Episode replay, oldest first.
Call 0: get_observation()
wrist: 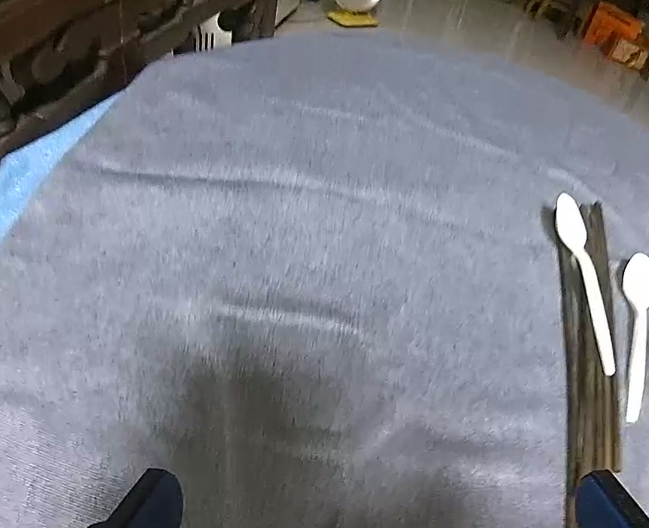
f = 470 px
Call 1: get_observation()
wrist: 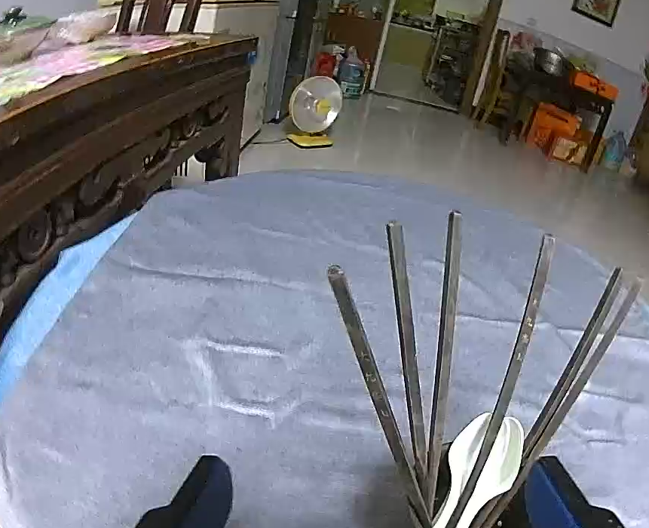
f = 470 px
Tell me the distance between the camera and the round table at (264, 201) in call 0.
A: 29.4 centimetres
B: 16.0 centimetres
A
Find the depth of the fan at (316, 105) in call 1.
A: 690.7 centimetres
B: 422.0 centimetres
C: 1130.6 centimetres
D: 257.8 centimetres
D
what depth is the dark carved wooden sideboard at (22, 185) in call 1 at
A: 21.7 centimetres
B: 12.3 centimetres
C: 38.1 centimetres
C
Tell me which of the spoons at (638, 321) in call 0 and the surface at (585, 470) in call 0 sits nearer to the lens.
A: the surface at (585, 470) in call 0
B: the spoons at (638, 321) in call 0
A
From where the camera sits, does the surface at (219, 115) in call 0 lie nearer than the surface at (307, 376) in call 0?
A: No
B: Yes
A
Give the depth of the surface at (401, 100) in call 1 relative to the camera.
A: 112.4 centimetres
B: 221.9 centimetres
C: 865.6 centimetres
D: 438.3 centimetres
D
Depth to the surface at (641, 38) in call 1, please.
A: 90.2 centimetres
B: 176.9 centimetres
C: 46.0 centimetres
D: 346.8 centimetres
D
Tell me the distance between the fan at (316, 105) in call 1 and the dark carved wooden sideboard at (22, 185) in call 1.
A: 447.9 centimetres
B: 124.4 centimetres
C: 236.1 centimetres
C
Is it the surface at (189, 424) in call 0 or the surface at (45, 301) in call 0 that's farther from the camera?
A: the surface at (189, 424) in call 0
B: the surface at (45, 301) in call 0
B
